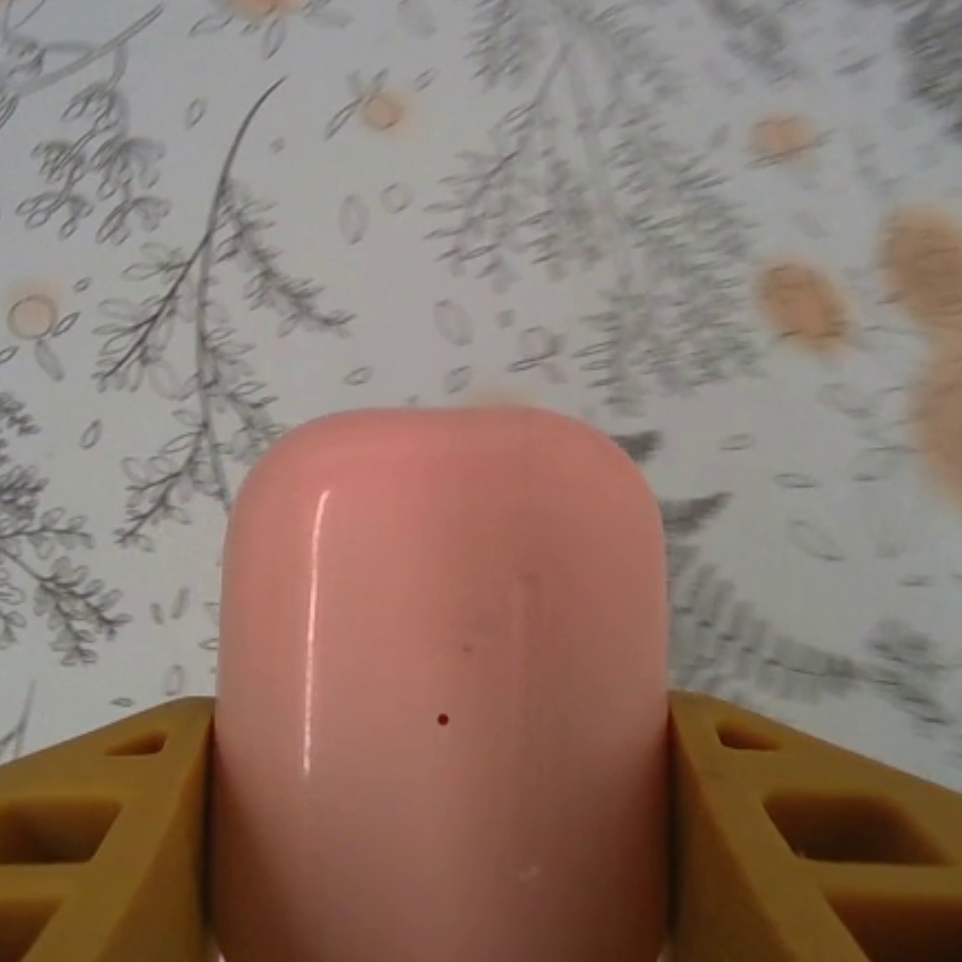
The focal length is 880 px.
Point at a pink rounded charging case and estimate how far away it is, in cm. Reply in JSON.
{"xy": [439, 785], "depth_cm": 7.6}
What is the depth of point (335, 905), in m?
0.076
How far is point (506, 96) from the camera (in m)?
0.209
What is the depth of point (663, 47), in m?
0.220
